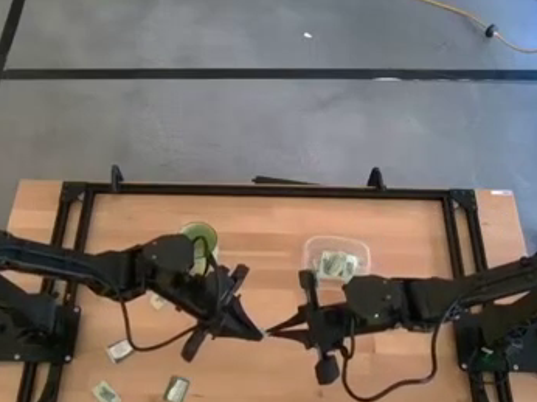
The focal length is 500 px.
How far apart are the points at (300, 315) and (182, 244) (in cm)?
21.9
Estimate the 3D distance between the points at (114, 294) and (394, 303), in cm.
42.6
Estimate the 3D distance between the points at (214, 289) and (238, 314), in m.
0.084
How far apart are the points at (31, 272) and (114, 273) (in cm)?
11.6
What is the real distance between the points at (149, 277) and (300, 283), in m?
0.235
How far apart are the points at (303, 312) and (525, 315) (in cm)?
38.4
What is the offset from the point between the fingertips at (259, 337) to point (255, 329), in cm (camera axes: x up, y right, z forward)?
1.3, -0.8, -0.4
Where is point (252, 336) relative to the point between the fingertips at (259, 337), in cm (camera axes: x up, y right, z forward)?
0.4, -1.3, -1.0
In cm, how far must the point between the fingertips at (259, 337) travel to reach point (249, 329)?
2.4
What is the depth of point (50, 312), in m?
0.927
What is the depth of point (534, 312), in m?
0.817
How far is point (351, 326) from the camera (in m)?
0.769
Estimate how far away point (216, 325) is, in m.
0.773
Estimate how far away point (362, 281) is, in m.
0.706
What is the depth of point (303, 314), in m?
0.796
